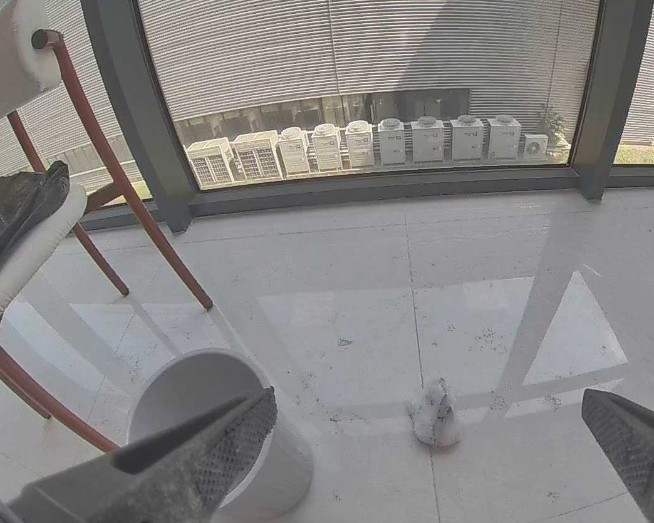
Q1. Guess how far point (463, 188) is from the lens. A rough figure will do.
A1. 953 millimeters

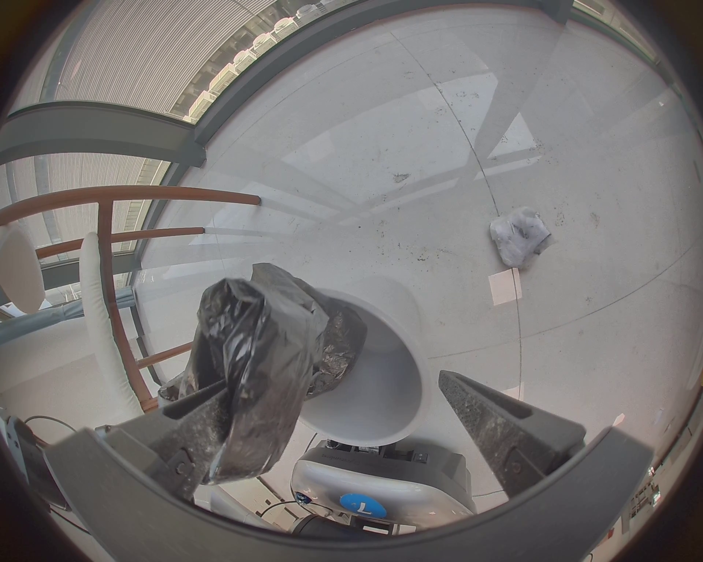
Q2. Guess how far point (215, 152) is from the lens. A rough figure will do.
A2. 529 millimeters

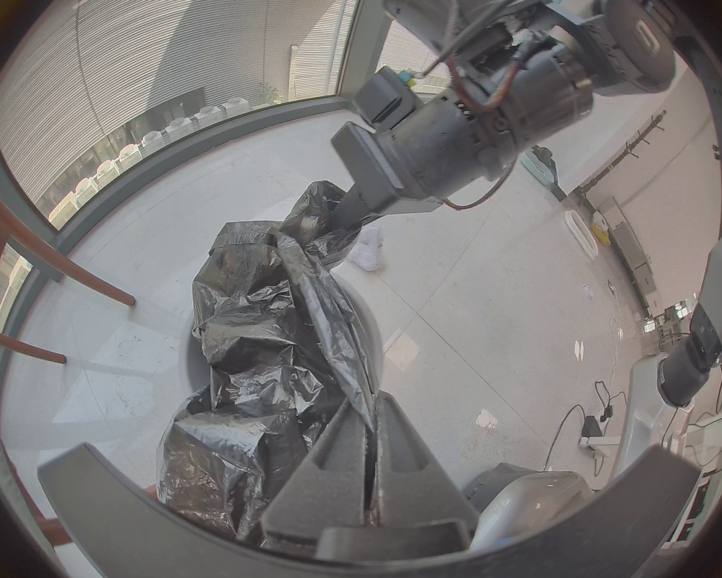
Q3. Guess how far point (265, 124) is from the lens. A rough figure will do.
A3. 662 millimeters

